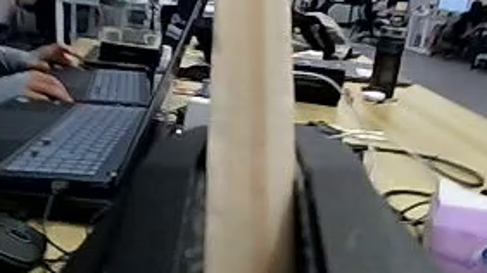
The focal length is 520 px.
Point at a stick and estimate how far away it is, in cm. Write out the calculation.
Pixel: (247, 218)
Edges: (204, 247), (292, 247)
Apparent size = 292 - 204 = 88 px
Actual size ≈ 1.2 cm
Depth = focal length × actual size / apparent size = 520 × 1.2 / 88 = 7.1 cm
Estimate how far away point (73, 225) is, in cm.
57.7
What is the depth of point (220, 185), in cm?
7.2
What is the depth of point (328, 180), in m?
0.07
